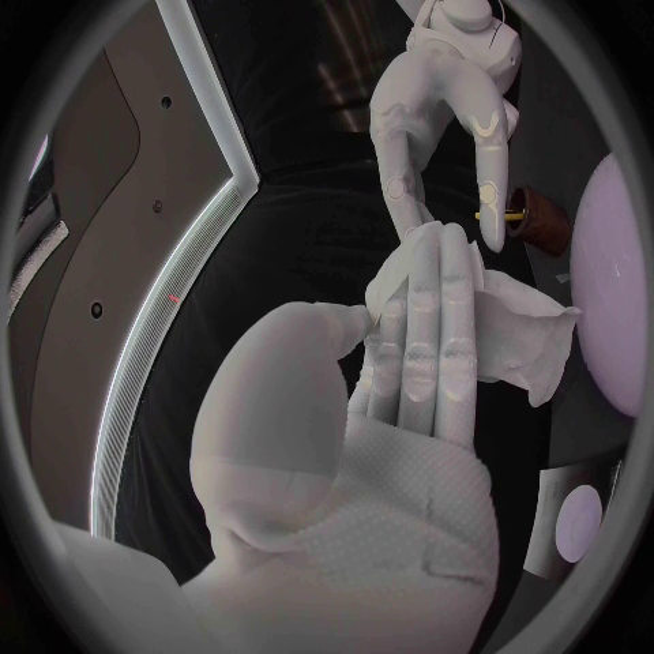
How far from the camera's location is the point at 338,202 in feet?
3.086

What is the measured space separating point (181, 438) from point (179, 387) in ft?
0.717

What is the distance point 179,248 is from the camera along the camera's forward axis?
35.88 inches

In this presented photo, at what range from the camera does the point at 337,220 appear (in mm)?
889

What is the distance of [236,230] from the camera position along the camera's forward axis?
3.622 feet

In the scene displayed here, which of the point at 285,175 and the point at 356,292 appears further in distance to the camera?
the point at 285,175

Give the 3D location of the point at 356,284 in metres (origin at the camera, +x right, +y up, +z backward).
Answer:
(0.111, 0.142, -0.730)

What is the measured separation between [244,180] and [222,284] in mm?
745

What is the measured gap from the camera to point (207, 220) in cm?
102.4

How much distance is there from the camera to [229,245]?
1063 millimetres

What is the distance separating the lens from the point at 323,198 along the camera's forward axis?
98.9cm

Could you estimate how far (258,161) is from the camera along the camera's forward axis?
1179 millimetres

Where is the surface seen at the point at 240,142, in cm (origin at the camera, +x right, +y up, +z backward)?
(-66.6, 112.4, -103.3)

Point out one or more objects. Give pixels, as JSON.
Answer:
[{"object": "white sheet face mask", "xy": [525, 334]}]

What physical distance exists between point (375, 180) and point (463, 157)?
0.536 metres

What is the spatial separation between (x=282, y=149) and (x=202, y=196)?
619mm
